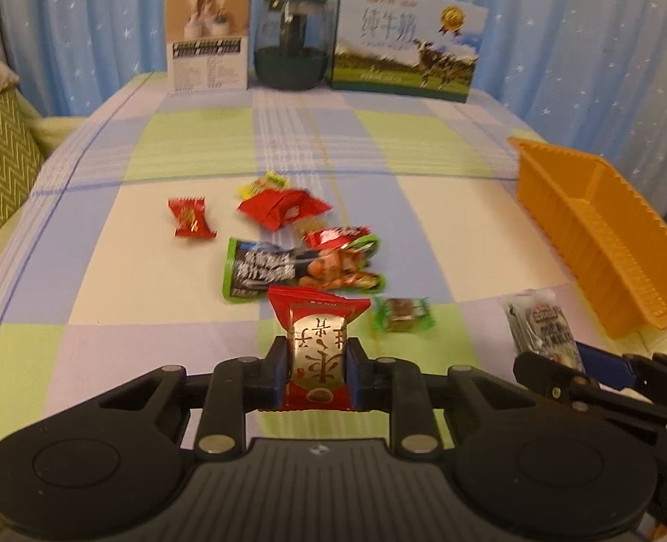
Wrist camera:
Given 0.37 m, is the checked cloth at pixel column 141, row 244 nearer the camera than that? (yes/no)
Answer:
Yes.
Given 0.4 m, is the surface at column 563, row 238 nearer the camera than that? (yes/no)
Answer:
Yes.
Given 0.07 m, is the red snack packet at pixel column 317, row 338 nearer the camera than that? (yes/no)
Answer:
No.
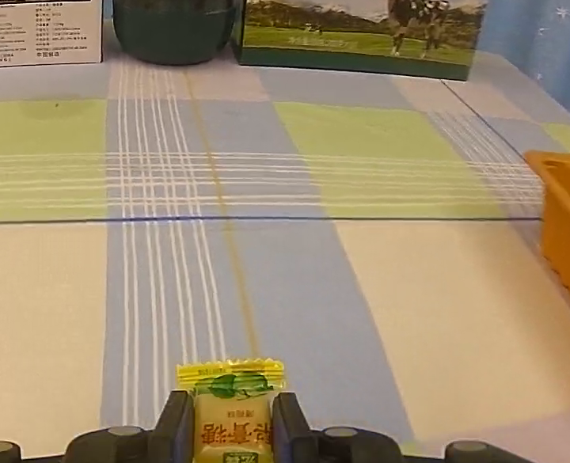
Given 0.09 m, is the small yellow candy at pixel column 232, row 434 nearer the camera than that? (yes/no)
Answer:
No.
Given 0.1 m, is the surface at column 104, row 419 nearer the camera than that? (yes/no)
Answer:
No.
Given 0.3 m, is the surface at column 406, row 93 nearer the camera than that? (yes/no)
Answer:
No.
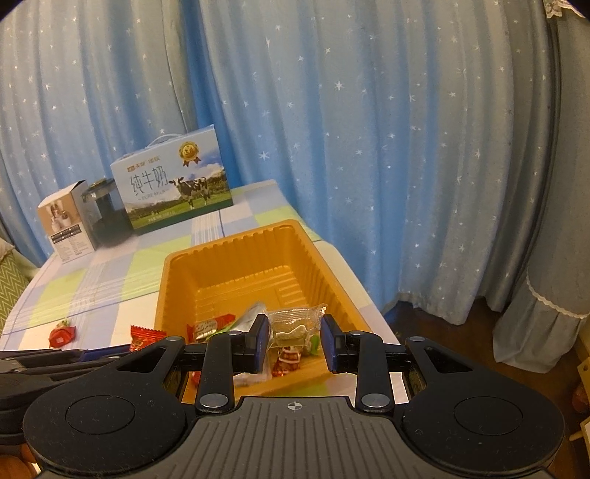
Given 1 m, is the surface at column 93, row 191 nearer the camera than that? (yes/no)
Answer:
Yes.
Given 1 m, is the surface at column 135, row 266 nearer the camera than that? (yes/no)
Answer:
Yes.
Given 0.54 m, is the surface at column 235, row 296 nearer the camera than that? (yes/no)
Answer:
Yes.
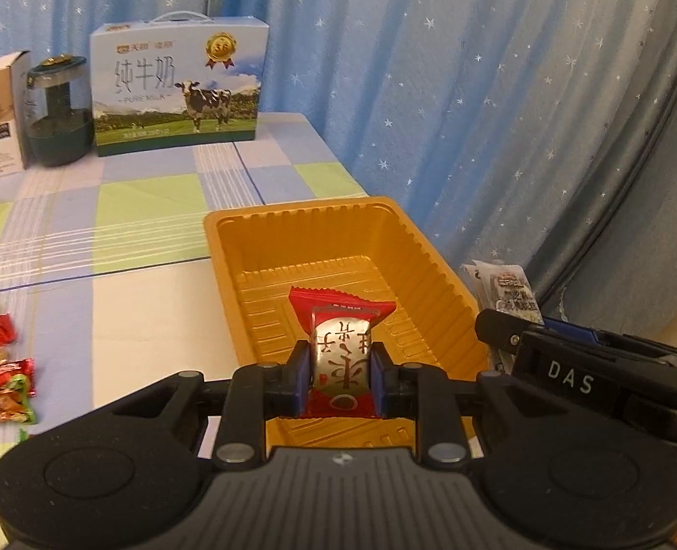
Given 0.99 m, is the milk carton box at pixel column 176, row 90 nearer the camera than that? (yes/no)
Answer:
Yes.
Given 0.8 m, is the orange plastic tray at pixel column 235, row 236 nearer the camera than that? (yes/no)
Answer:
Yes.
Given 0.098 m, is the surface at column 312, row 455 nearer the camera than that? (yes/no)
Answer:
Yes.
